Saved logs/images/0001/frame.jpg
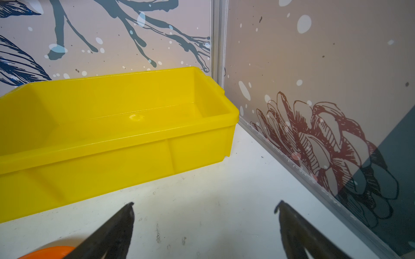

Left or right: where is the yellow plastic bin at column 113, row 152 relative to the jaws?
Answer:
Left.
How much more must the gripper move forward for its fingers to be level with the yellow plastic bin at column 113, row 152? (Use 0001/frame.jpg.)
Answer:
0.087 meters.
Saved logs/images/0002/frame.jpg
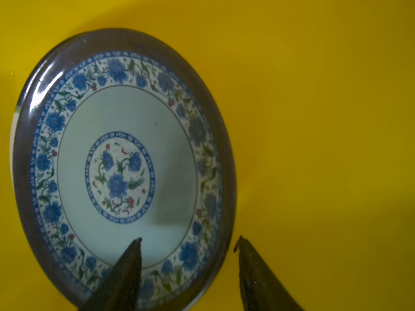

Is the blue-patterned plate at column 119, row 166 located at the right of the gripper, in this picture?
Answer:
No.
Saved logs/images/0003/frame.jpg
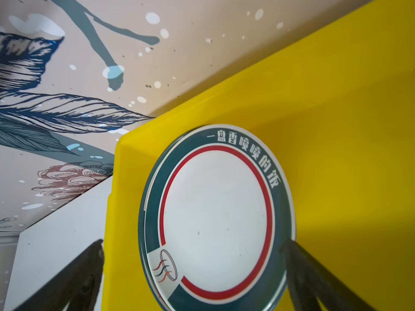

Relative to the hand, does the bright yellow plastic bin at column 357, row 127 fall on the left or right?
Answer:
Right.
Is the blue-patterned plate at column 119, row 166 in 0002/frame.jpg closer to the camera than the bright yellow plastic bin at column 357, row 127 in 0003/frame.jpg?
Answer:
Yes.
